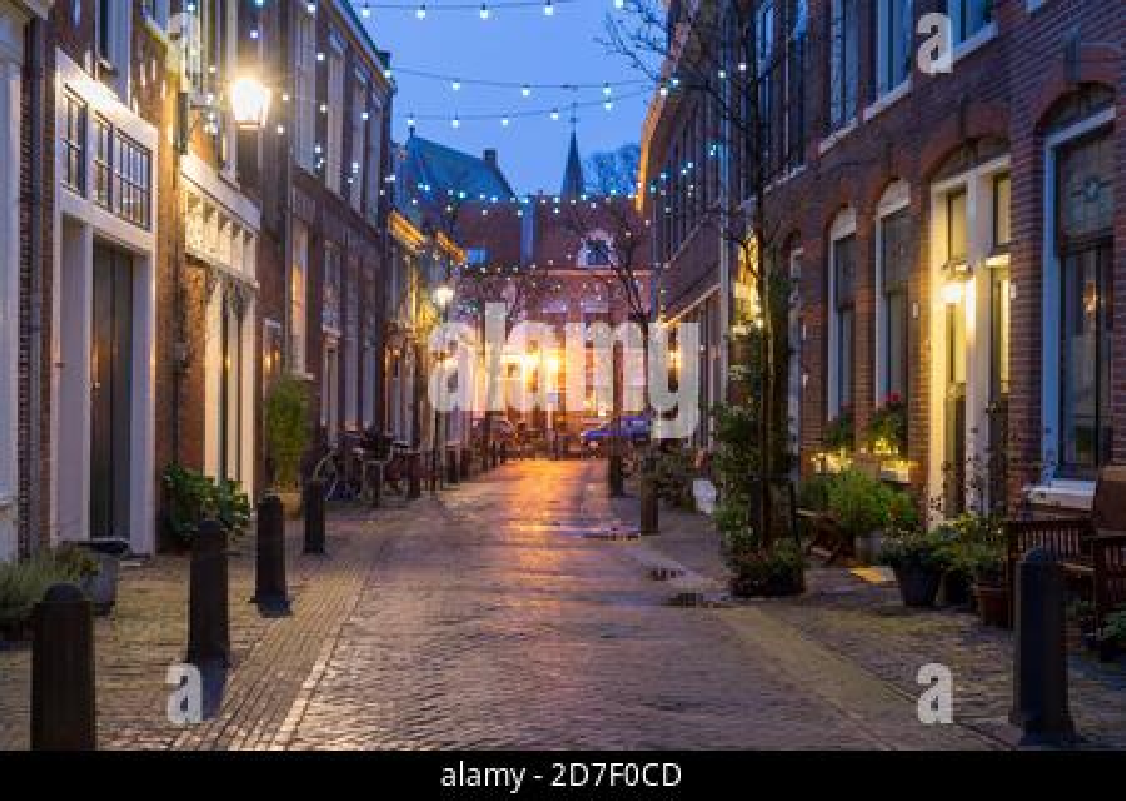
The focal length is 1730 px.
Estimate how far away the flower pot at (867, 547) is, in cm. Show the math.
Edge pixels: (873, 531), (873, 564)
Actual size ≈ 32.4 cm
Size in the image = 564 - 531 = 33 px
Distance = focal length * actual size / size in the image = 1730 * 32.4 / 33 = 1698.5 cm
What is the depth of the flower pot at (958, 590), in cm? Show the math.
Edge pixels: (955, 570), (955, 606)
Actual size ≈ 27.0 cm
Size in the image = 606 - 570 = 36 px
Distance = focal length * actual size / size in the image = 1730 * 27.0 / 36 = 1297.5 cm
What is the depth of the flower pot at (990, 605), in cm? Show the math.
Edge pixels: (992, 583), (992, 626)
Actual size ≈ 29.3 cm
Size in the image = 626 - 583 = 43 px
Distance = focal length * actual size / size in the image = 1730 * 29.3 / 43 = 1178.8 cm
